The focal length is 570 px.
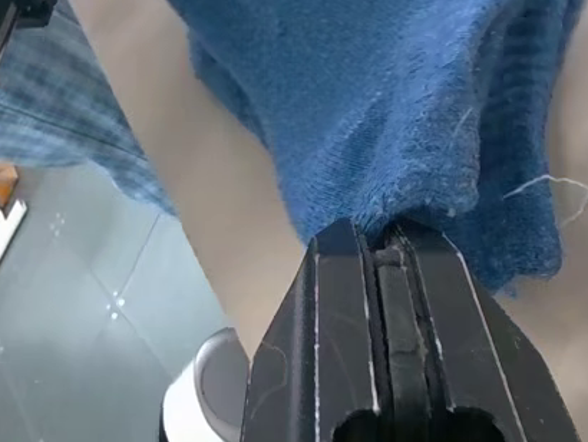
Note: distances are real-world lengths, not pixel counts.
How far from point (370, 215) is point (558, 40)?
83 mm

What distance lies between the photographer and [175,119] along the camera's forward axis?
0.702 feet

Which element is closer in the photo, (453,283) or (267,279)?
(453,283)

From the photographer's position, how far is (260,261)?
17.4cm

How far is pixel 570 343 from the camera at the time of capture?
0.126 metres

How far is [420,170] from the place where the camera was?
8.8 centimetres

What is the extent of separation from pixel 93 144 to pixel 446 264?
0.807m

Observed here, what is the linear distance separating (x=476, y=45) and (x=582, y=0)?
0.055 metres

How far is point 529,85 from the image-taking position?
0.130 meters

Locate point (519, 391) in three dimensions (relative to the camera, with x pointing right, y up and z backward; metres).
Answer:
(0.023, -0.017, -0.058)

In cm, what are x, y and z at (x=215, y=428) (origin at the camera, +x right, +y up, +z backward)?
(-4.9, -12.9, -36.4)

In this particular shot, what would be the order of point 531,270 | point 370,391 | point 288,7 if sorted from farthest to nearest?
point 288,7 → point 531,270 → point 370,391

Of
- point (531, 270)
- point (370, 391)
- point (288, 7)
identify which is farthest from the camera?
point (288, 7)

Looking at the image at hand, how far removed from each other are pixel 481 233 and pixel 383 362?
0.064 m

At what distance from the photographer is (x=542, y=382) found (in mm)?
60

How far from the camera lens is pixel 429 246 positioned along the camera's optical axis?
77mm

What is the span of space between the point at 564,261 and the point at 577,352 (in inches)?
0.80

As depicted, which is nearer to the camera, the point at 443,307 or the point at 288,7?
the point at 443,307

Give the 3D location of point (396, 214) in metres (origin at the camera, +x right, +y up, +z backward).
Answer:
(0.016, 0.001, -0.086)

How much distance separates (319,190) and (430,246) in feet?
0.146

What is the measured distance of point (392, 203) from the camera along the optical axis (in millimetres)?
86

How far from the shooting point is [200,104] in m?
0.208
